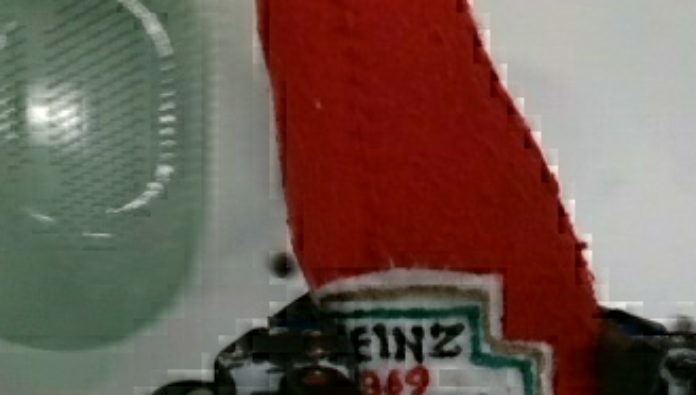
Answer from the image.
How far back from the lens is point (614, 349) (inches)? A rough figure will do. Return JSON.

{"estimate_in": 6}

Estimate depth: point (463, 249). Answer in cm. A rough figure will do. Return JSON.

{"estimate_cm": 14}

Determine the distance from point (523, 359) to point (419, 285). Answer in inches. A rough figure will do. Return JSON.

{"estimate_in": 1}

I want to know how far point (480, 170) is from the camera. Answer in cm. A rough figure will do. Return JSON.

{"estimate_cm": 14}

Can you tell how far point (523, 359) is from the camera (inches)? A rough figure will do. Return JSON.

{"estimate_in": 6}

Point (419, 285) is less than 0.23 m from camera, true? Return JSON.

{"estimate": true}

